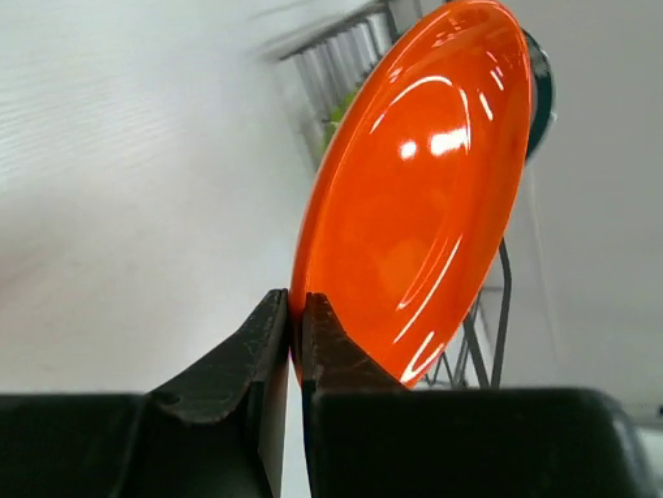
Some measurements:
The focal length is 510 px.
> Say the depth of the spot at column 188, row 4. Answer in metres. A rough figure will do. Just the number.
0.34
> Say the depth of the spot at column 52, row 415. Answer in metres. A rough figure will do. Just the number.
0.03
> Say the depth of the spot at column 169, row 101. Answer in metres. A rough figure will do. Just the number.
0.32
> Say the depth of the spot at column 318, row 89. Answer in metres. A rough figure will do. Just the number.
0.50
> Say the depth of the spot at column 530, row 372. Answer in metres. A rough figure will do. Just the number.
1.06
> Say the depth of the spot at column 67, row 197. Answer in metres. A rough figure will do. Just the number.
0.25
